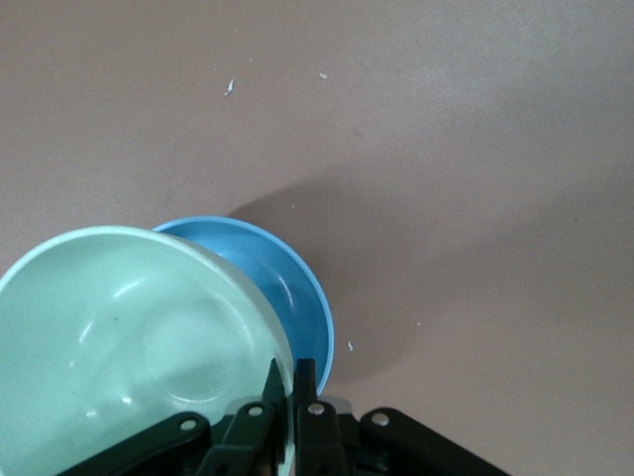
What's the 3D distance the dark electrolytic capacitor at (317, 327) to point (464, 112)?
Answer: This photo doesn't show any dark electrolytic capacitor.
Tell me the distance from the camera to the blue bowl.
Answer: 0.240 m.
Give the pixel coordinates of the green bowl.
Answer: (130, 338)
